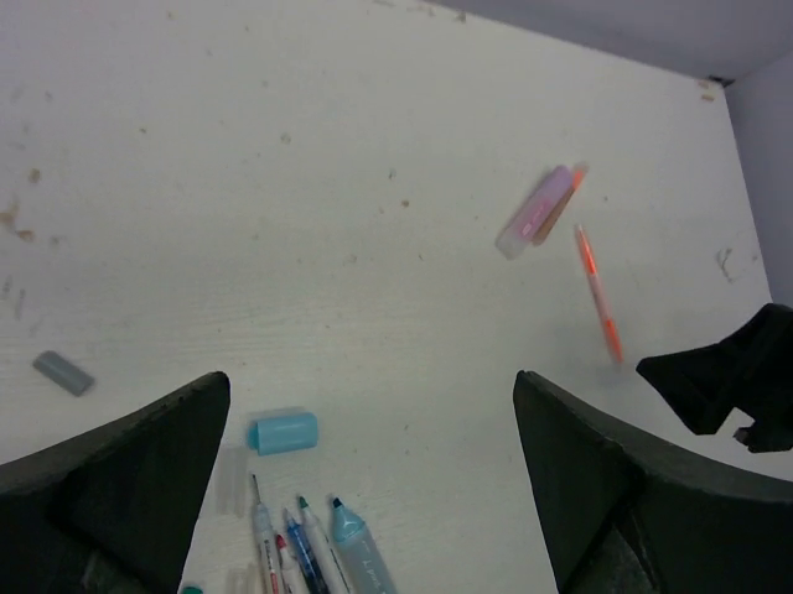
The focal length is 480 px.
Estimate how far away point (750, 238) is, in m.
0.634
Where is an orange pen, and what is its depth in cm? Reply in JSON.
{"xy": [610, 328], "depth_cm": 48.2}
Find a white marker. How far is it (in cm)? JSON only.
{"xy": [320, 545], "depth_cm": 31.8}
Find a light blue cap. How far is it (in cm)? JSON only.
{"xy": [290, 432], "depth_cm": 31.5}
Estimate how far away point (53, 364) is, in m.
0.274
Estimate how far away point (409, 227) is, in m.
0.402
